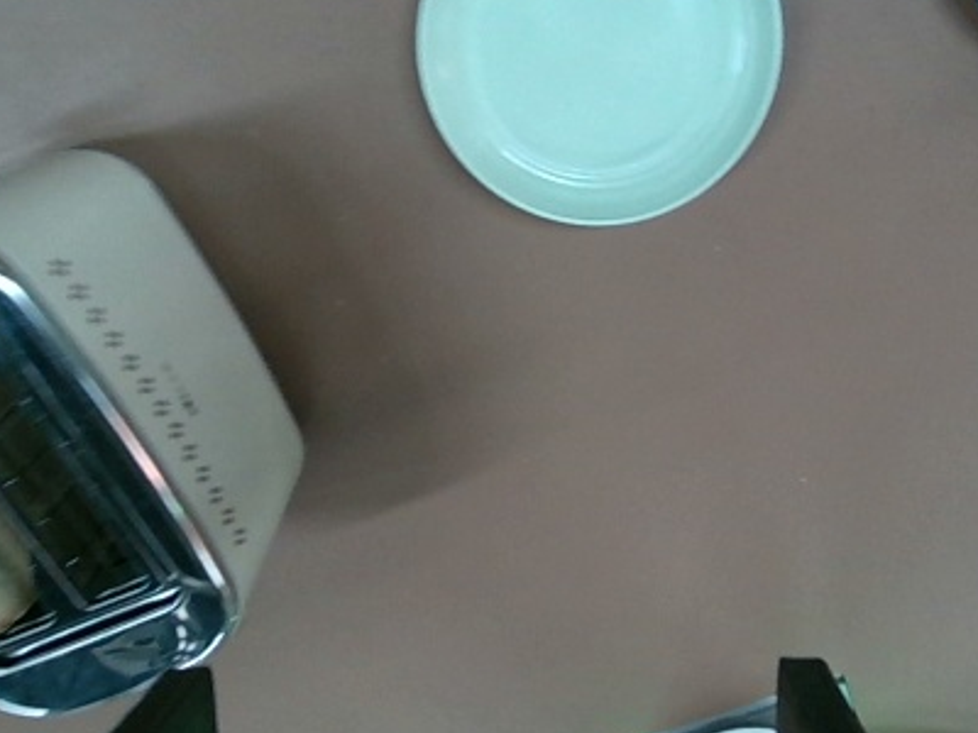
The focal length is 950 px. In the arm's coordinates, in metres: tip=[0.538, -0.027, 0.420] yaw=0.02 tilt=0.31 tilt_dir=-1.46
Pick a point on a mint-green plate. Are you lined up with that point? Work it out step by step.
Mint-green plate: at (600, 20)
Where the gripper would land: (520, 152)
Error right in the image ≈ 0.046 m
Error up in the image ≈ 0.072 m
Image right, in the arm's axes = (cos(yaw), sin(yaw)) = (cos(0.02), sin(0.02)) = (1.000, 0.020)
Image up, in the arm's axes = (-sin(yaw), cos(yaw)) = (-0.020, 1.000)
Move = error right × image right + error up × image up = 0.046 × (1.000, 0.020) + 0.072 × (-0.020, 1.000) = (0.045, 0.073) m
Target = tip + move = (0.538, -0.027) + (0.045, 0.073) = (0.583, 0.046) m
Distance to move = √(0.045² + 0.073²) = 0.086 m
Lined up (within 0.02 m)? 0.086 ≥ 0.02, so no
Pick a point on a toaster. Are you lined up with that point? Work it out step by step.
Toaster: at (35, 326)
Where the gripper would land: (520, 152)
Error right in the image ≈ -0.206 m
Error up in the image ≈ -0.030 m
Image right, in the arm's axes = (cos(yaw), sin(yaw)) = (cos(0.02), sin(0.02)) = (1.000, 0.020)
Image up, in the arm's axes = (-sin(yaw), cos(yaw)) = (-0.020, 1.000)
Move = error right × image right + error up × image up = -0.206 × (1.000, 0.020) + (-0.030) × (-0.020, 1.000) = (-0.205, -0.034) m
Target = tip + move = (0.538, -0.027) + (-0.205, -0.034) = (0.333, -0.061) m
Distance to move = √((-0.205)² + (-0.034)²) = 0.208 m
Lined up (within 0.02 m)? 0.208 ≥ 0.02, so no
